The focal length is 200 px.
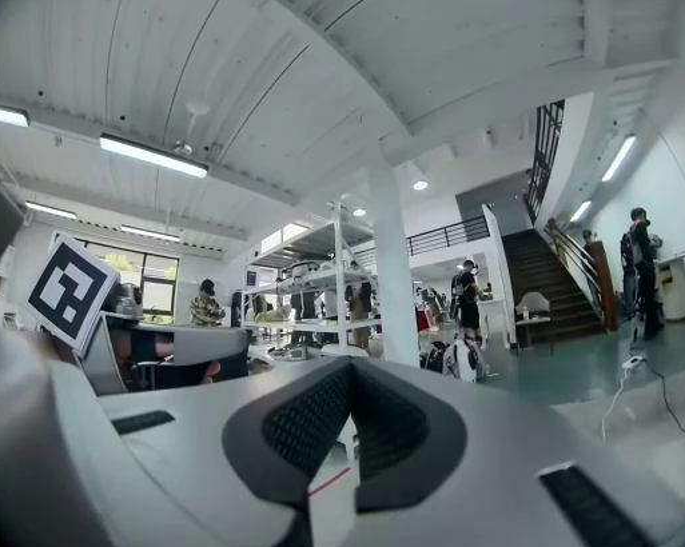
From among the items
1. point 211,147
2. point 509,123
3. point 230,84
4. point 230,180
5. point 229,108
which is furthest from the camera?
point 509,123

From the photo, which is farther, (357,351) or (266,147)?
(266,147)

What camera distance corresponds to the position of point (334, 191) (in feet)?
7.525

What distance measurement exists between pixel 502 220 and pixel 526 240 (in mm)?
1288

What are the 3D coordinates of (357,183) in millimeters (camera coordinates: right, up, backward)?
(160, 1018, -2124)

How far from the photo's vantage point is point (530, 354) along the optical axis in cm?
168.1

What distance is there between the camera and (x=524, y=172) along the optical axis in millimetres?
4154

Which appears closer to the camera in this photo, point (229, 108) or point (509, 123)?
point (229, 108)

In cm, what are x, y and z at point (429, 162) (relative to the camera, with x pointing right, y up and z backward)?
(271.5, 347.7, -538.5)

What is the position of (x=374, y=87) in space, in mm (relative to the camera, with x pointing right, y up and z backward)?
(216, 1342, -1089)

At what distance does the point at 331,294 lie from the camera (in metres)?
2.612

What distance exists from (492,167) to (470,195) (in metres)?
1.127

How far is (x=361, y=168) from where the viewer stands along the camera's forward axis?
6.124ft

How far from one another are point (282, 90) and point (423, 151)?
4.394ft

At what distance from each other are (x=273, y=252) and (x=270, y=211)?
52.03 inches

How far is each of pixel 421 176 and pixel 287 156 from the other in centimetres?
564.8

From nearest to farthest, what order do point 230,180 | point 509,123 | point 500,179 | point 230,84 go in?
1. point 230,84
2. point 230,180
3. point 509,123
4. point 500,179

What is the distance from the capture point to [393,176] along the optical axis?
1.768 meters

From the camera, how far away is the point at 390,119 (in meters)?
1.344

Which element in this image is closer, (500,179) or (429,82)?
(429,82)

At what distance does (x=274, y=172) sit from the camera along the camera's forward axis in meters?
2.148

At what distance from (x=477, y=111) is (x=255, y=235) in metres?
3.775

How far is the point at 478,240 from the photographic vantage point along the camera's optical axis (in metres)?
5.025
